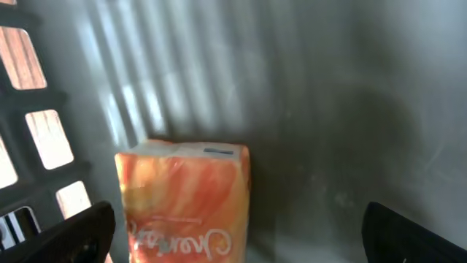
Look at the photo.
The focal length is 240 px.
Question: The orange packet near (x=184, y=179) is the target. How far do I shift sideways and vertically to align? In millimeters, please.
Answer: 17 mm to the left and 19 mm up

